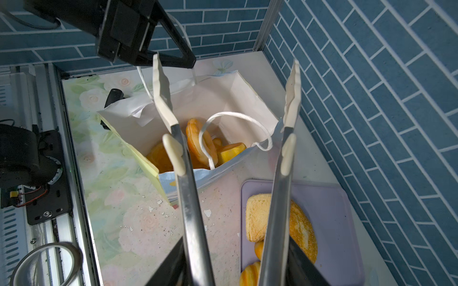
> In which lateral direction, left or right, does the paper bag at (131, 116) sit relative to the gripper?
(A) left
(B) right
A
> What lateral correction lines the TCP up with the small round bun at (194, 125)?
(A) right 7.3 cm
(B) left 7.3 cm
B
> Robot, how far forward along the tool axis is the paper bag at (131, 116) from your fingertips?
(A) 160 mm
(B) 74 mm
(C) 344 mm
A
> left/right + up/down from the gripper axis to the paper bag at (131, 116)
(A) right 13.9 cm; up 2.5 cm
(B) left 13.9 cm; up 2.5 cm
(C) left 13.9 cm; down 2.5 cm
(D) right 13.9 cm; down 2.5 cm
B
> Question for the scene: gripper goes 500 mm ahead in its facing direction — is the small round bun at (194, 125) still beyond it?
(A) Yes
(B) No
B
